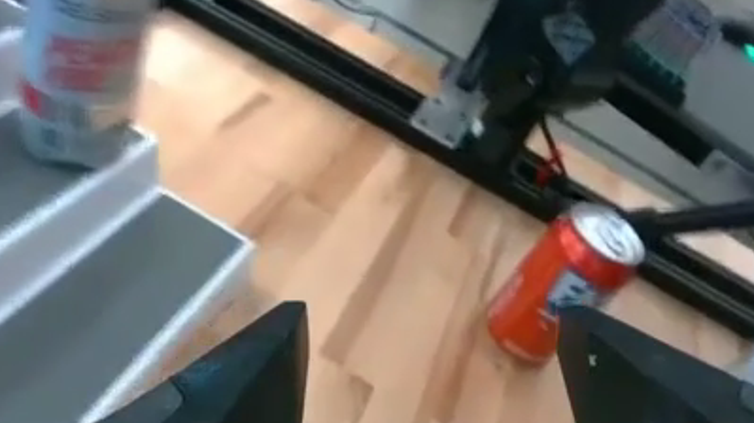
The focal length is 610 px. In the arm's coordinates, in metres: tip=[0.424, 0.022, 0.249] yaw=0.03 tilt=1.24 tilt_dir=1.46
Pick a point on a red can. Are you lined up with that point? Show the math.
Red can: pixel (565, 282)
Spot straight below the gripper: below the picture
Gap right in the picture ≈ 0.186 m
Gap up in the picture ≈ 0.217 m
Picture right, in the arm's axes = (cos(yaw), sin(yaw)) = (cos(0.03), sin(0.03)) = (1.000, 0.030)
Picture up, in the arm's axes = (-sin(yaw), cos(yaw)) = (-0.030, 1.000)
Move = gap right × picture right + gap up × picture up = 0.186 × (1.000, 0.030) + 0.217 × (-0.030, 1.000) = (0.179, 0.223) m
Goal = tip + move = (0.424, 0.022) + (0.179, 0.223) = (0.603, 0.245) m
Distance to move = √(0.179² + 0.223²) = 0.286 m
Lined up (within 0.02 m)? 0.286 ≥ 0.02, so no
